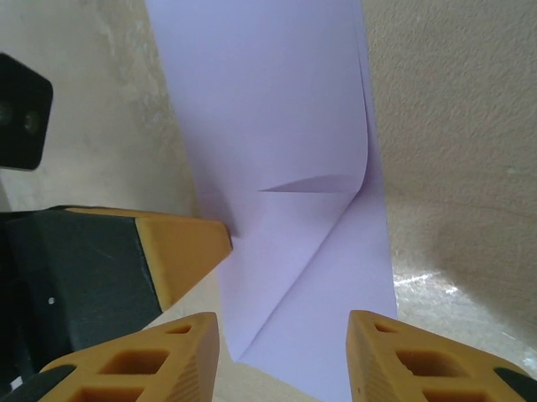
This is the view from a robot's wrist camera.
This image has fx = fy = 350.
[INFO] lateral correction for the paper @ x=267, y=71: Left: 6mm
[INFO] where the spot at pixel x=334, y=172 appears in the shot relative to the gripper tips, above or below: Above
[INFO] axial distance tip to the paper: 61mm
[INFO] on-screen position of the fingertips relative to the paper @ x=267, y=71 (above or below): Below
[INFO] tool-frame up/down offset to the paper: Up: 58mm
